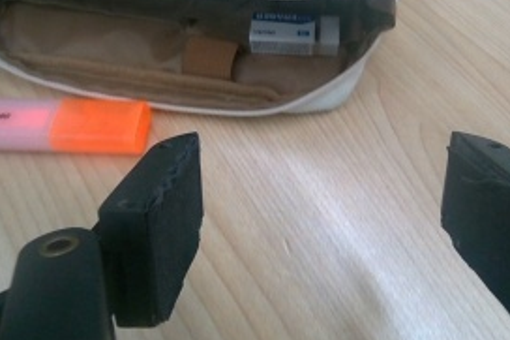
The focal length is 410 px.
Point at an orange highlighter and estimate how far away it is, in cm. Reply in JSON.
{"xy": [23, 126], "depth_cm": 17.8}
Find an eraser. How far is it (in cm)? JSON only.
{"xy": [295, 34], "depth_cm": 19.3}
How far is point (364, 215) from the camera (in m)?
0.17
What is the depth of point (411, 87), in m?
0.20
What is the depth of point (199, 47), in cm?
19.5
